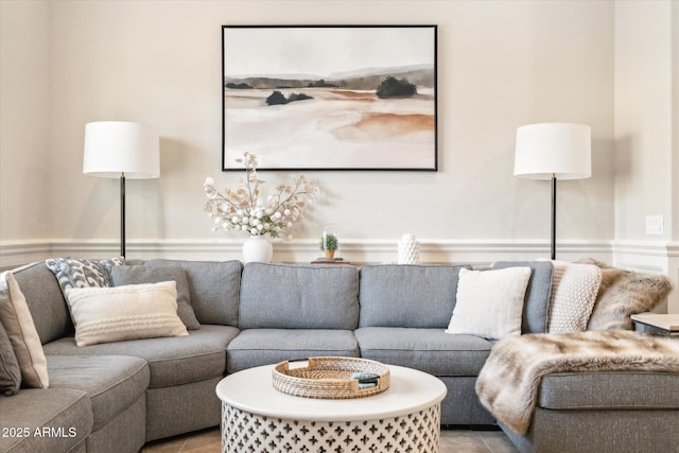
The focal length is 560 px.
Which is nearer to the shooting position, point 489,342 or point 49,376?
point 49,376

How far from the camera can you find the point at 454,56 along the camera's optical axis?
3.71 m

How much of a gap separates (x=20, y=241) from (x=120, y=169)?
0.79 meters

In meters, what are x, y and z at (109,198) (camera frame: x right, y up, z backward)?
(-1.54, 0.19, -3.74)

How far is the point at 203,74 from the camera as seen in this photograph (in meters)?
3.72

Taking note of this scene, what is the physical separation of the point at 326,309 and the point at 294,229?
0.80 m

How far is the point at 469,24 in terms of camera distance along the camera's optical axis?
146 inches

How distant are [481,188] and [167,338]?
86.7 inches

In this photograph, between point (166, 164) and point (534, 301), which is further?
point (166, 164)

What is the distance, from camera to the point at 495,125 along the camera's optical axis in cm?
371

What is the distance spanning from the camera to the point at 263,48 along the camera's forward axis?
3691 millimetres

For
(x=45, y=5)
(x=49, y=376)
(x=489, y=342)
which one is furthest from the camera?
(x=45, y=5)

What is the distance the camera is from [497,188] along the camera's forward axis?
12.2 feet

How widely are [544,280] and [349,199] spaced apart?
4.52 feet

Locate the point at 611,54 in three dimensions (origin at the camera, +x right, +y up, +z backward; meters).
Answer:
(1.82, 1.15, -3.72)

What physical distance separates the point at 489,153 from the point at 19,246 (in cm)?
300

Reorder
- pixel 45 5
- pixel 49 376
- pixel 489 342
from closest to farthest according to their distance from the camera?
pixel 49 376, pixel 489 342, pixel 45 5

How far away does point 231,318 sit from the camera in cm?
314

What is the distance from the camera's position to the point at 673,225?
10.0ft

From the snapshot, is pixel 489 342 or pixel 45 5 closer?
pixel 489 342

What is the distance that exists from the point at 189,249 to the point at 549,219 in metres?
2.41

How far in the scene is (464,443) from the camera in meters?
2.54

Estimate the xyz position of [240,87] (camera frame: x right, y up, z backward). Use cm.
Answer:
(-66, 92, -369)
